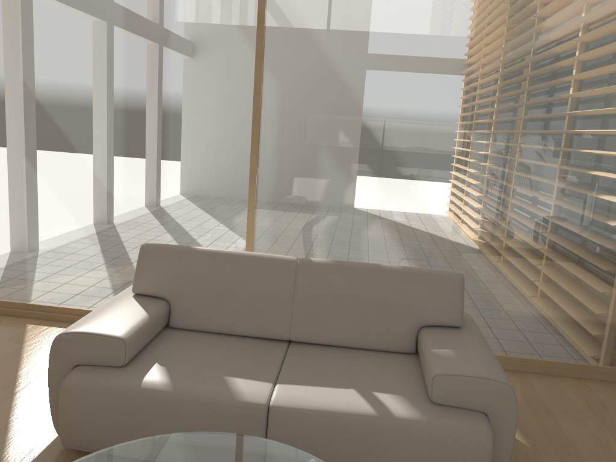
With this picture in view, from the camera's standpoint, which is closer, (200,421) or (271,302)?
(200,421)

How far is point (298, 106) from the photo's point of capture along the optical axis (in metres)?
3.50

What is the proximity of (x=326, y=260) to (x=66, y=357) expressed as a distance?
4.42 ft

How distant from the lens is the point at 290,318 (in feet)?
9.16

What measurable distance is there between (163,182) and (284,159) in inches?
34.4

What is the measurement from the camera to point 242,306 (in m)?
2.82

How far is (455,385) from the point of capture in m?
2.23

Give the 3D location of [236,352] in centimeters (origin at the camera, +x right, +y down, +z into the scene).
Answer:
(-35, 60, 263)

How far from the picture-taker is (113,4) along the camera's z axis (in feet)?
11.6

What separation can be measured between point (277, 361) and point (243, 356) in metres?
0.17

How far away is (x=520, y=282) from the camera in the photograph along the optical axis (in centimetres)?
356

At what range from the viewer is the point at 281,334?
110 inches

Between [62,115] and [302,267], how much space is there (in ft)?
6.97

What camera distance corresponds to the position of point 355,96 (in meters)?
3.45

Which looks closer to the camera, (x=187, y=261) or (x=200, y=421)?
(x=200, y=421)

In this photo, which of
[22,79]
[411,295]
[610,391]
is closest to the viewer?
[411,295]

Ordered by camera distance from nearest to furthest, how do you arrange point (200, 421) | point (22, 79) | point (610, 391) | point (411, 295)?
point (200, 421) < point (411, 295) < point (610, 391) < point (22, 79)

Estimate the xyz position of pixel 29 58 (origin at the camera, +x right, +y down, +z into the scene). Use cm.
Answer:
(-191, -118, 365)

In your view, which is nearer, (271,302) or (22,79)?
(271,302)

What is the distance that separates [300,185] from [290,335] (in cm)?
117

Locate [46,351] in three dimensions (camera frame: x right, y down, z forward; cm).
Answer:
(-169, 78, 346)

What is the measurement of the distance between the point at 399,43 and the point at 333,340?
190cm

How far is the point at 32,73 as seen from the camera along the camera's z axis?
144 inches
